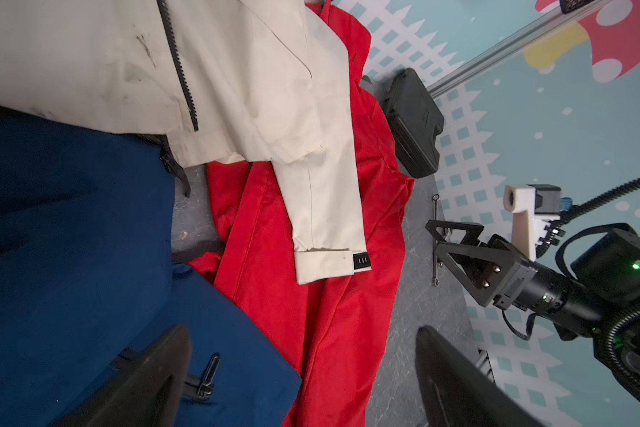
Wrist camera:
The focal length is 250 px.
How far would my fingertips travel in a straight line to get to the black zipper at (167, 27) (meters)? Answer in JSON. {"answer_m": 0.254}
